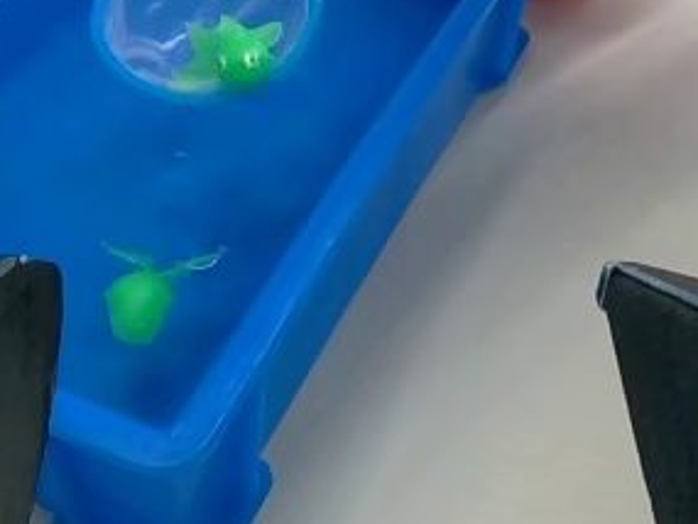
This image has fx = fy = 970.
Query: Depth to the spot at (691, 3), please. Answer in a sentence.
Result: That's 423 millimeters.
Query: Depth to the spot at (1, 6), please. Answer in a sentence.
Result: That's 320 millimeters.
Query: Depth to the spot at (324, 449), please. Answer in a sentence.
Result: That's 247 millimeters.
Query: Depth to the spot at (601, 1), please. Answer in a sentence.
Result: That's 419 millimeters.
Query: Depth to the spot at (15, 419), please. Answer in a sentence.
Result: That's 79 millimeters.
Query: Depth to the spot at (331, 410), please. Answer in a sentence.
Result: That's 255 millimeters.
Query: What's the depth to the spot at (126, 175)? Answer in a sentence.
Result: I'd estimate 297 millimeters.
